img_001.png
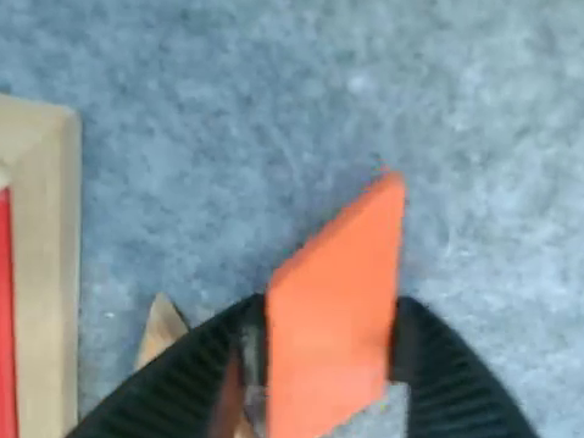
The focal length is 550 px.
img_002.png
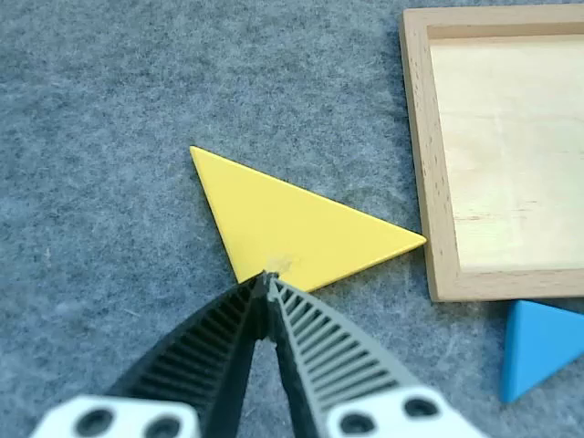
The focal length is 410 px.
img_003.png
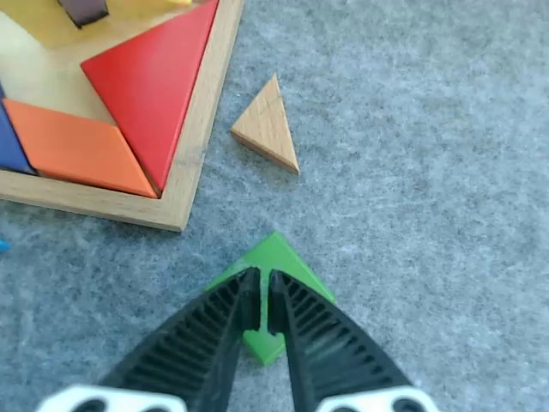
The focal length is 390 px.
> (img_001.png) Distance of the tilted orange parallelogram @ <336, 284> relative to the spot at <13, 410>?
0.078 meters
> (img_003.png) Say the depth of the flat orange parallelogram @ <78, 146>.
0.151 meters
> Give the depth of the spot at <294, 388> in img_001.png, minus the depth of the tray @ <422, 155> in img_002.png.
-0.039 meters
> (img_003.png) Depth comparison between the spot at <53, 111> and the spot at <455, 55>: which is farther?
The spot at <455, 55>
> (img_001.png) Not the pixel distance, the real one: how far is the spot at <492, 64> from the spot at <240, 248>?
0.059 meters
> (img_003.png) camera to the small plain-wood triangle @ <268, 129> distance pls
0.161 meters
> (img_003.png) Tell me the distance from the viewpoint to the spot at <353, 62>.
0.184 meters
